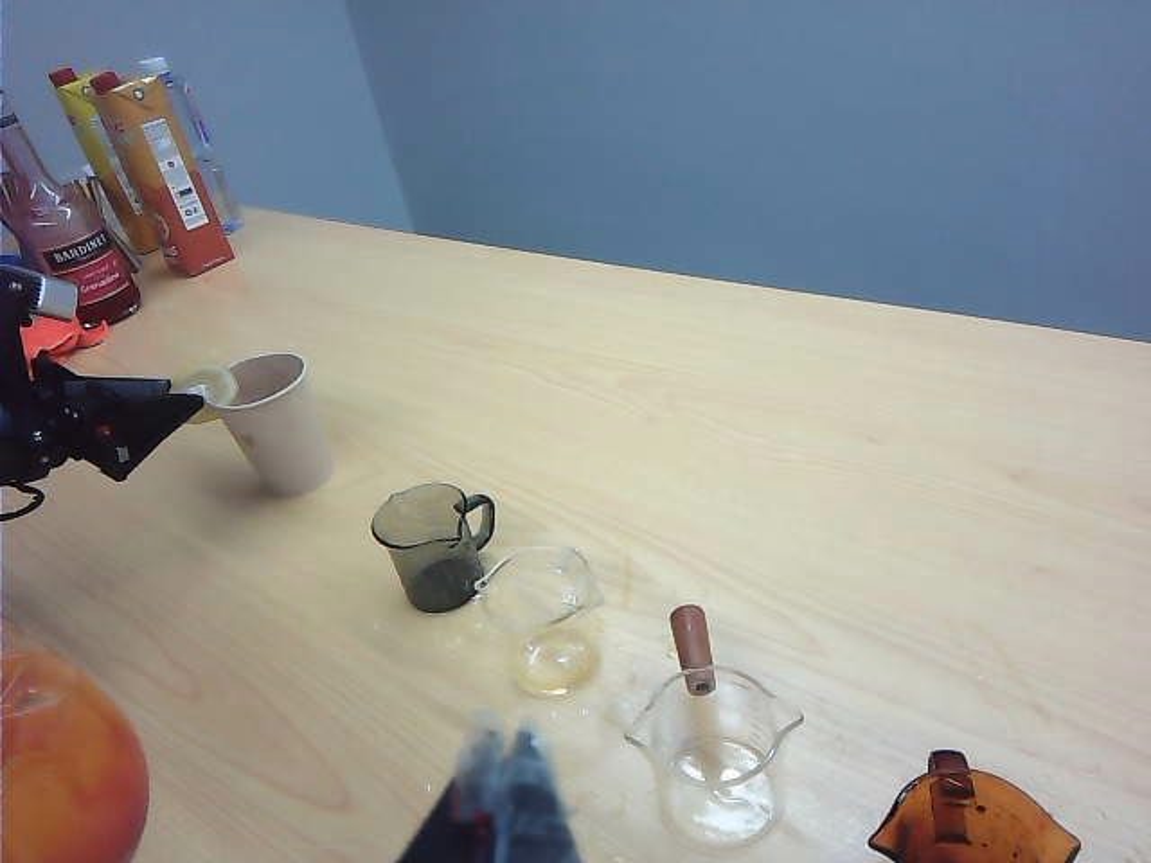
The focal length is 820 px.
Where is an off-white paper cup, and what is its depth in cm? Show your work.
Pixel: (274, 423)
Endpoints: (251, 358), (288, 494)
Apparent size = sqrt((288 - 251)**2 + (494 - 358)**2) = 141 px
True size ~ 10.7 cm
Distance = focal length * true size / apparent size = 820 * 10.7 / 141 = 62.2 cm
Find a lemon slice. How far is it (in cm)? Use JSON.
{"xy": [209, 382], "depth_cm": 59.6}
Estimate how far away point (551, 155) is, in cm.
201.6
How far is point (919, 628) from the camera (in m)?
0.446
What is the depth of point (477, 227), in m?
2.341
